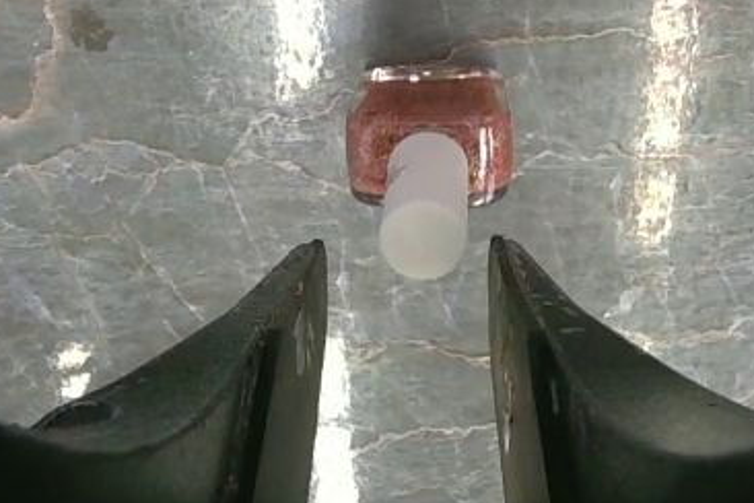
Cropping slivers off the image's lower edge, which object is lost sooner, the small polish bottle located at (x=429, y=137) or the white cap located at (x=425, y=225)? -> the white cap
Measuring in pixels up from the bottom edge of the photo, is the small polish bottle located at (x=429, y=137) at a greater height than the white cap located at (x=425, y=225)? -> yes
